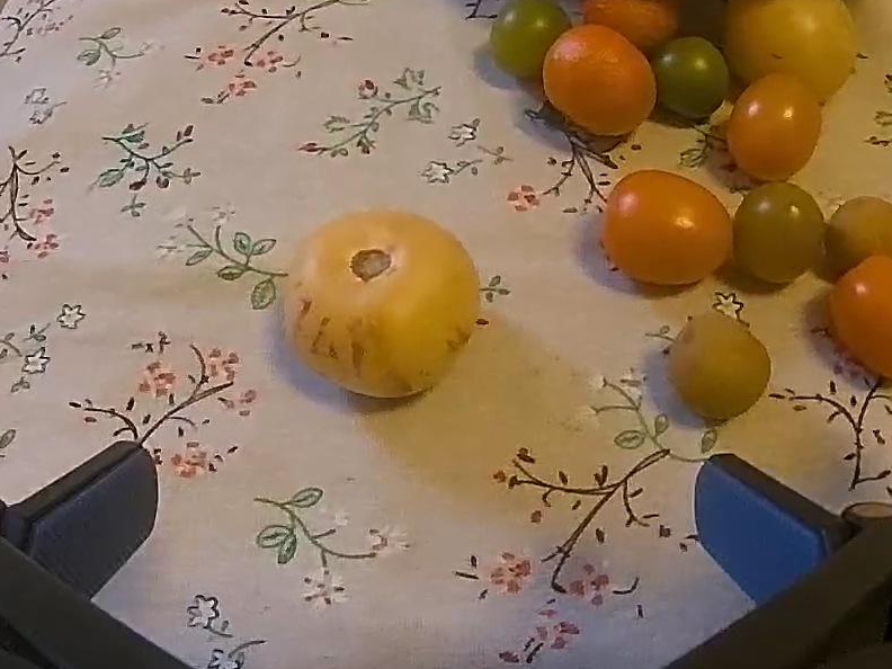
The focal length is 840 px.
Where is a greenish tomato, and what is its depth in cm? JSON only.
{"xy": [529, 23], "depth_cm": 27.6}
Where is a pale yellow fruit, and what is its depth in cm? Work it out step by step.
Position in the image: (380, 292)
Edge pixels: (297, 256), (463, 344)
Apparent span = √((463 − 297)² + (344 − 256)²) = 188 px
Physical span ≈ 4.8 cm
Depth = focal length × physical span ÷ apparent span = 840 × 4.8 ÷ 188 = 21.4 cm
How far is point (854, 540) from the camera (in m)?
0.08
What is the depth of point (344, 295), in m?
0.20
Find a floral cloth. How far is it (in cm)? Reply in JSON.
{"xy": [235, 48], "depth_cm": 30.7}
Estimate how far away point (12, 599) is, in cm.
7.2
